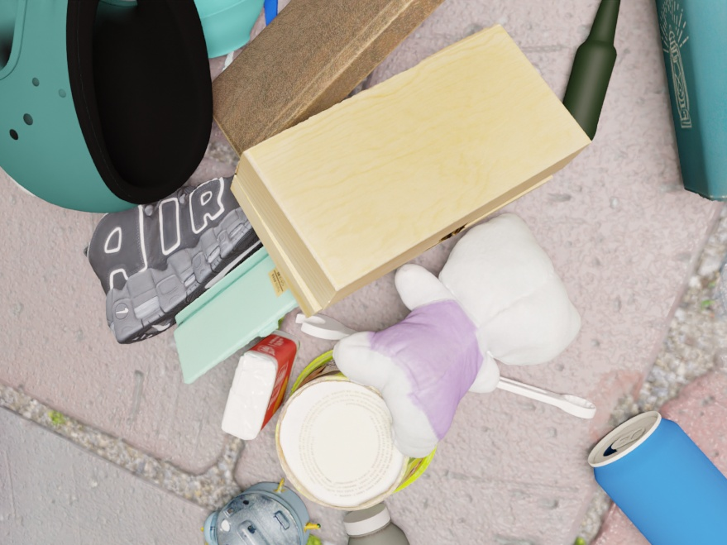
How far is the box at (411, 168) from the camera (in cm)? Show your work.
Edge pixels: (263, 243), (545, 81)
Real size ≈ 25.4 cm
Apparent size = √((545 − 263)² + (243 − 81)²) = 325 px
Focal length ≈ 760 px
Depth = focal length × real size ÷ apparent size = 760 × 25.4 ÷ 325 = 59.4 cm
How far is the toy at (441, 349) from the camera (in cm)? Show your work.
Edge pixels: (349, 379), (535, 237)
Real size ≈ 19.0 cm
Apparent size = √((535 − 349)² + (379 − 237)²) = 234 px
Depth = focal length × real size ÷ apparent size = 760 × 19.0 ÷ 234 = 61.7 cm
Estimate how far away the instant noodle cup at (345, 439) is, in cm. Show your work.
Edge pixels: (298, 375), (408, 486)
Real size ≈ 14.1 cm
Apparent size = √((408 − 298)² + (486 − 375)²) = 156 px
Depth = focal length × real size ÷ apparent size = 760 × 14.1 ÷ 156 = 68.7 cm
